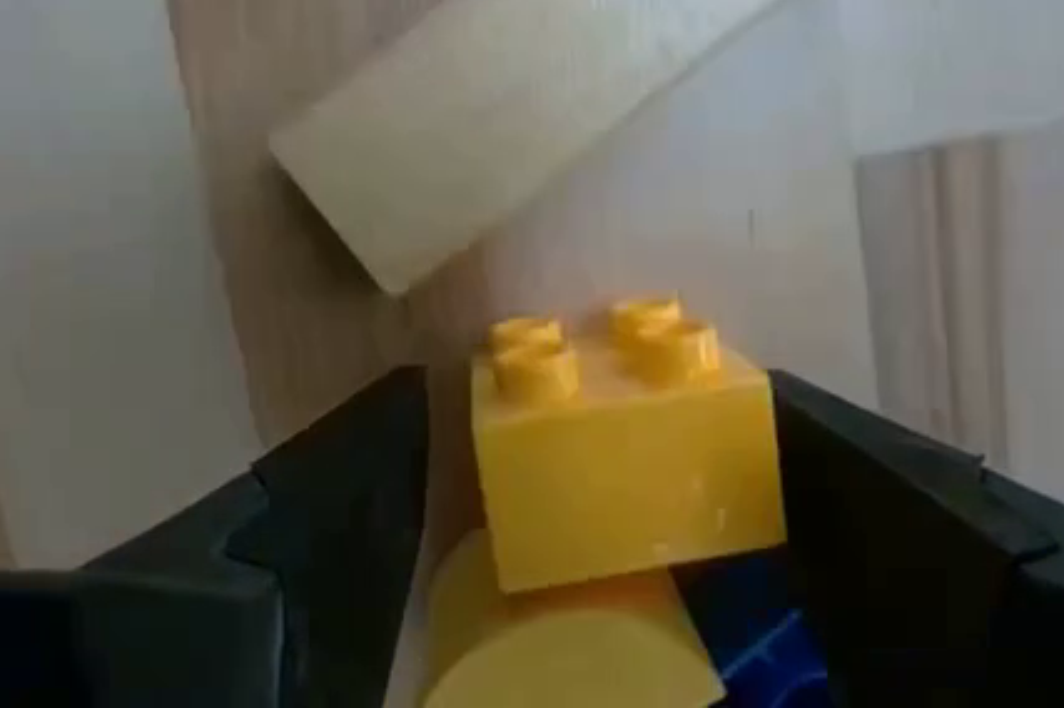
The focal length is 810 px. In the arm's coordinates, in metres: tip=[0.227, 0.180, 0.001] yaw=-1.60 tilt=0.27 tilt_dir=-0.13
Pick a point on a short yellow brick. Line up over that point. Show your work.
Short yellow brick: at (621, 464)
Going straight down, the gripper lands at: (599, 401)
Error right in the image ≈ -0.001 m
Error up in the image ≈ 0.002 m
Image right, in the arm's axes = (cos(yaw), sin(yaw)) = (cos(-1.60), sin(-1.60)) = (-0.029, -1.000)
Image up, in the arm's axes = (-sin(yaw), cos(yaw)) = (1.000, -0.029)
Move = error right × image right + error up × image up = -0.001 × (-0.029, -1.000) + 0.002 × (1.000, -0.029) = (0.002, 0.001) m
Target = tip + move = (0.227, 0.180) + (0.002, 0.001) = (0.229, 0.181) m
Length of the move = √(0.002² + 0.001²) = 0.002 m
Lined up already (within 0.02 m)? 0.002 < 0.02, so yes
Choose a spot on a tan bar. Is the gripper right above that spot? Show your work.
Tan bar: at (569, 36)
Going straight down, the gripper lands at: (599, 401)
Error right in the image ≈ -0.005 m
Error up in the image ≈ 0.046 m
Image right, in the arm's axes = (cos(yaw), sin(yaw)) = (cos(-1.60), sin(-1.60)) = (-0.029, -1.000)
Image up, in the arm's axes = (-sin(yaw), cos(yaw)) = (1.000, -0.029)
Move = error right × image right + error up × image up = -0.005 × (-0.029, -1.000) + 0.046 × (1.000, -0.029) = (0.046, 0.004) m
Target = tip + move = (0.227, 0.180) + (0.046, 0.004) = (0.273, 0.184) m
Length of the move = √(0.046² + 0.004²) = 0.046 m
Lined up (within 0.02 m)? 0.046 ≥ 0.02, so no
